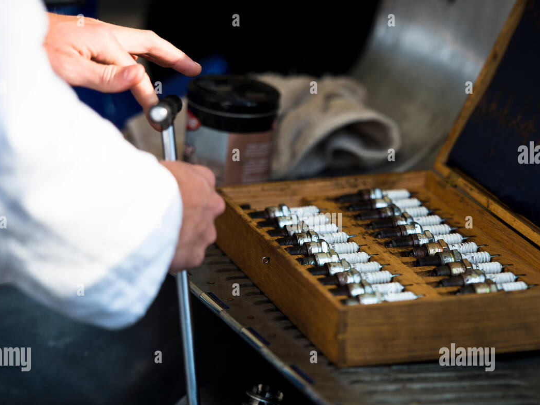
the grey cloth rag near (327, 127) depth estimate (m) = 1.303
est. distance the spark plug near (479, 278) to the black screw lid near (233, 95) (m) = 0.388
more distant: the black screw lid near (233, 95) or the spark plug near (479, 278) = black screw lid
the metal container near (231, 126)–pixel (30, 3) distance (m) = 0.436
real distance the grey cloth rag near (327, 127) to pixel (133, 344) (m) = 0.363
